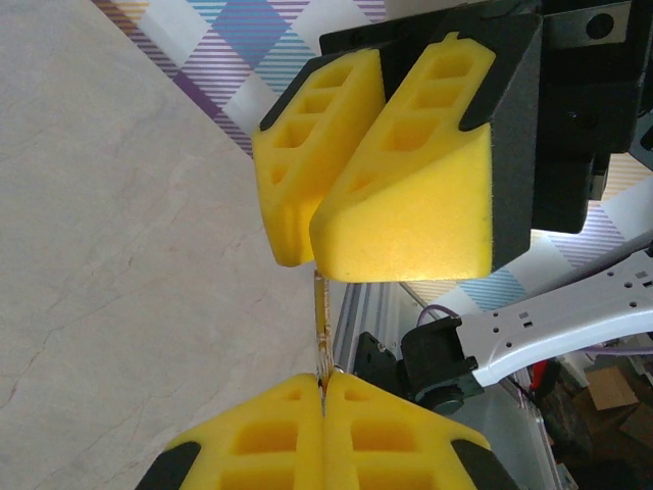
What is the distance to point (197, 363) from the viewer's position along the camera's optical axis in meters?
0.36

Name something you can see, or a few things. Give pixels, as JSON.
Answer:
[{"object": "key", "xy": [323, 316]}]

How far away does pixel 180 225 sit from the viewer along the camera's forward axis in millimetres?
435

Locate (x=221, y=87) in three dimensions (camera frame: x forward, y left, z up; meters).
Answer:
(0.653, 0.161, 0.260)

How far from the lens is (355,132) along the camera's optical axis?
0.10 meters

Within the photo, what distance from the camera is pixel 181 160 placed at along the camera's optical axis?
19.60 inches

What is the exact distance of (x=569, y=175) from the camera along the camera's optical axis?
11.7cm

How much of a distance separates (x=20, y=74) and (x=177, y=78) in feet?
0.95

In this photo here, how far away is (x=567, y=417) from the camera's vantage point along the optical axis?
1433 mm

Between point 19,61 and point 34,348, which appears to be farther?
point 19,61

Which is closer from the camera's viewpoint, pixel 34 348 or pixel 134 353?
pixel 34 348

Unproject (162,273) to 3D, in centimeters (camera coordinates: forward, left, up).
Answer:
(38.3, 15.1, -2.6)

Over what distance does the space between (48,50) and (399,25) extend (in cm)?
47.8

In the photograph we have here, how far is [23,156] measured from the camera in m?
0.35

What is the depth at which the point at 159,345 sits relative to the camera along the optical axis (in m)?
0.34

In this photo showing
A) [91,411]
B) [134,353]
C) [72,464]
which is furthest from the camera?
[134,353]

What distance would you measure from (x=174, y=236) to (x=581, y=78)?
1.269 ft

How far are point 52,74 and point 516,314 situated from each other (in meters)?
0.55
